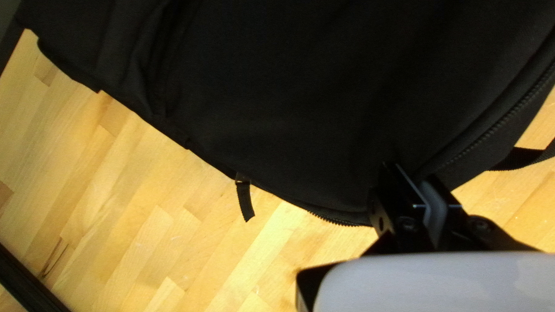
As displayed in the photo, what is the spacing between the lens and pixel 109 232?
1.216 feet

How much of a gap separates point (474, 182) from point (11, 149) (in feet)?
1.73

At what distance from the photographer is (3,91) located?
40.6 cm

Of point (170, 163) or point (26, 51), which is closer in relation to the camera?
point (170, 163)

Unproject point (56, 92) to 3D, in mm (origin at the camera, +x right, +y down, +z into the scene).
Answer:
(-268, -77, 388)

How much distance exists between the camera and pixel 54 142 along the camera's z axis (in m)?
0.39

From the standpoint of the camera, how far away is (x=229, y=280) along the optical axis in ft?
1.10

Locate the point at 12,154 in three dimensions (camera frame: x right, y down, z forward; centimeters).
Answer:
(-33.6, -0.2, 40.3)

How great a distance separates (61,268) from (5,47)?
0.951ft

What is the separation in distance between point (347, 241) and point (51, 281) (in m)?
0.36

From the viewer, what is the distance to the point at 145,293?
35.9 centimetres

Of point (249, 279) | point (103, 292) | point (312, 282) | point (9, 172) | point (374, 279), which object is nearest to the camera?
point (374, 279)

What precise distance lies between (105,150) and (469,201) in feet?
1.25

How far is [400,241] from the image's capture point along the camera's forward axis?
0.11m

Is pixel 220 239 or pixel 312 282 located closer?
pixel 312 282

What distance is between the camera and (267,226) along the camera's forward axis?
0.33 m

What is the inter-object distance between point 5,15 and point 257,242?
51.2 cm

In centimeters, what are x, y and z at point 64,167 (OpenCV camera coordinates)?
(-25.8, 1.4, 38.5)

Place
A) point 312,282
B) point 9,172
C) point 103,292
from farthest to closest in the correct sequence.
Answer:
point 9,172 → point 103,292 → point 312,282

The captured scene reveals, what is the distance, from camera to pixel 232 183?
337 mm

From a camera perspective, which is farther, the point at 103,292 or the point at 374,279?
the point at 103,292

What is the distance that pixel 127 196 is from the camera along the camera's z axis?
36.5 cm

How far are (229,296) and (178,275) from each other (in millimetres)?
63
